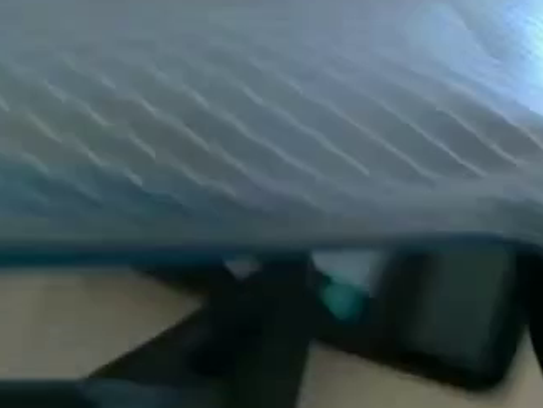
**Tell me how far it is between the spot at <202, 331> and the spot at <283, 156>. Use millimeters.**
25 mm

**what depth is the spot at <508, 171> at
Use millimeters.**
68 mm

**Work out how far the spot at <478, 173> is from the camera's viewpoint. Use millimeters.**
69 mm

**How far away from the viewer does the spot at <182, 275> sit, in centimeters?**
17 cm

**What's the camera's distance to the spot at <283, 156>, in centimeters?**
7 cm

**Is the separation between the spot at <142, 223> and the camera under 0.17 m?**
Yep

